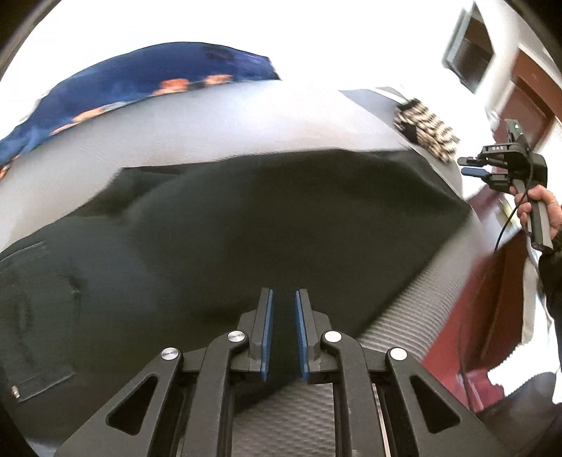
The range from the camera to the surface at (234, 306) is 147mm.
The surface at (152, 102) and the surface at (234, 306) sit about 415mm from each other.
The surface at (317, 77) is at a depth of 552mm.
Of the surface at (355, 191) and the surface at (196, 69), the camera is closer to the surface at (355, 191).
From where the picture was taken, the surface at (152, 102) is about 307mm away.
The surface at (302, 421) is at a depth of 107mm.
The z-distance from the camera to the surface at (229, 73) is 369mm.
